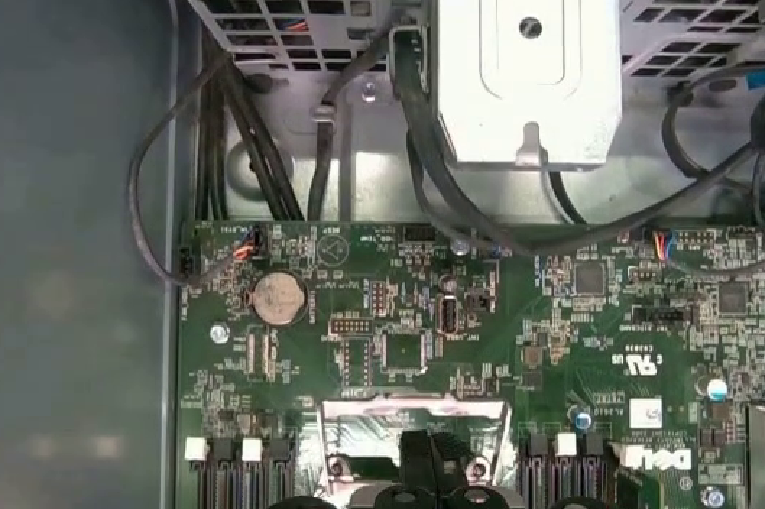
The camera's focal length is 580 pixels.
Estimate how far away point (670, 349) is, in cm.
22.8
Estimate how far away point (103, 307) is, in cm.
17.2
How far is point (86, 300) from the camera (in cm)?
16.1
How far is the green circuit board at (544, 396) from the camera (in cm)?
23.0
